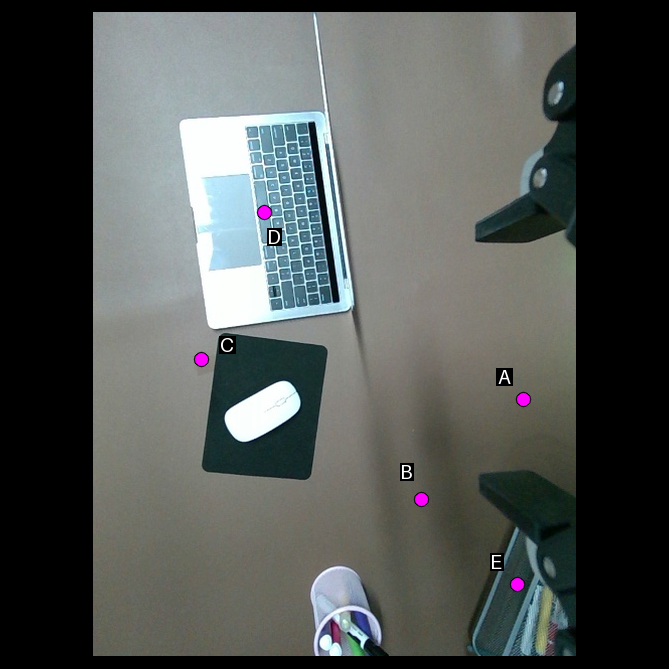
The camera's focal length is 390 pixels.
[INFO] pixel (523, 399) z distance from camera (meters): 0.64
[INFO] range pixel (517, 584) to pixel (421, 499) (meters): 0.17
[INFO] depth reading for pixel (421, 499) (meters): 0.62
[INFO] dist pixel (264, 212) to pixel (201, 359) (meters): 0.23
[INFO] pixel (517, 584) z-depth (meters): 0.56
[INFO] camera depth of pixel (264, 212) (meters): 0.57
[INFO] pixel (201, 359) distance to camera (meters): 0.57
